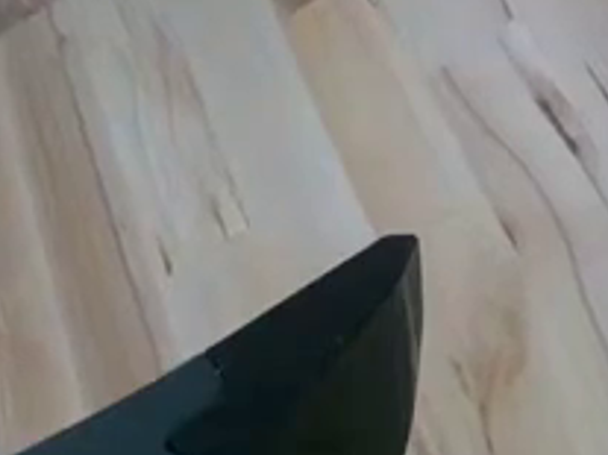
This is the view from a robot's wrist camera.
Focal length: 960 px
[request] Taking the spot at column 180, row 406 as the reference, how far behind it is the spot at column 483, row 98 in depth?
[reply] about 0.284 metres
[request] Taking the spot at column 556, row 424 as the reference, how far behind it is the spot at column 48, row 268 in depth?
[reply] about 0.123 metres
[request] How far off is the spot at column 48, row 268 from the spot at column 556, row 424?
[reply] about 0.225 metres
[request] Judge whether the spot at column 395, row 145 lies more than 0.5 metres away from the camera.
[reply] nope
[request] How far is it from the spot at column 180, row 406 over to the spot at column 377, row 74?
[reply] about 0.322 metres
